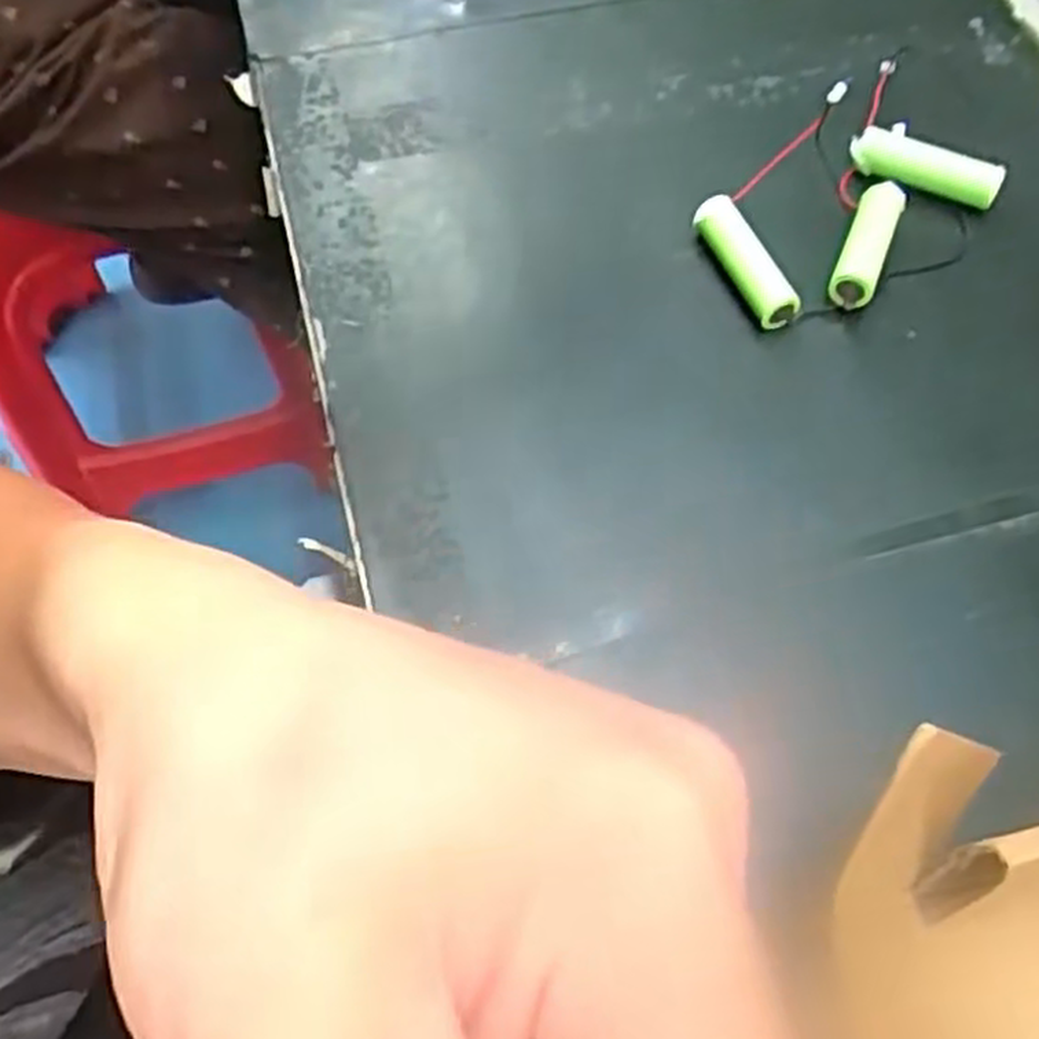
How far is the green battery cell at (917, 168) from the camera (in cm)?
35.7
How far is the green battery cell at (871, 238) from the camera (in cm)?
33.9
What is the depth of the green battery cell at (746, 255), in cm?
33.6
